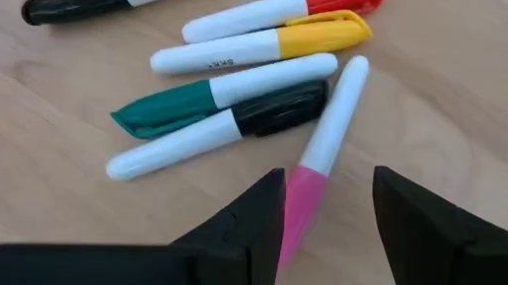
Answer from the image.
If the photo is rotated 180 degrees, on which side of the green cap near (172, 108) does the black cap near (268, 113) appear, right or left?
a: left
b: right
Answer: a
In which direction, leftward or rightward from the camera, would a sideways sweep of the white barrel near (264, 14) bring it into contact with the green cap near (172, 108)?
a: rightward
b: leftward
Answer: b
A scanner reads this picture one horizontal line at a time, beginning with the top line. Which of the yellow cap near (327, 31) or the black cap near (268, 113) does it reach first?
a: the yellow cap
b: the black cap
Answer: a
